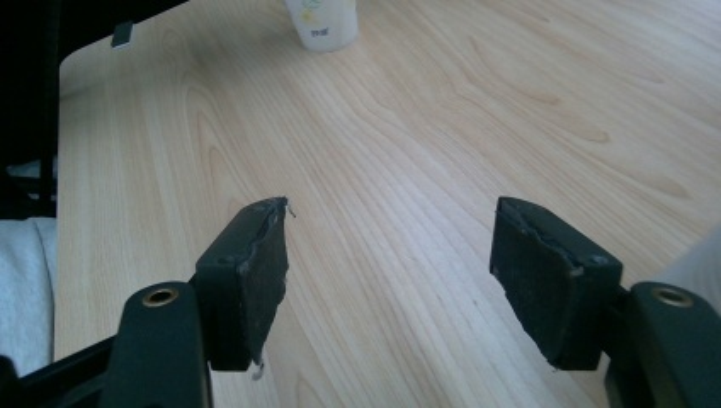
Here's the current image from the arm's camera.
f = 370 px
### If I'm looking through this camera, how far away is the single cup?
Its depth is about 30.1cm.

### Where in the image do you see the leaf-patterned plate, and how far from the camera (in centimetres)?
I can't find the leaf-patterned plate in this picture.

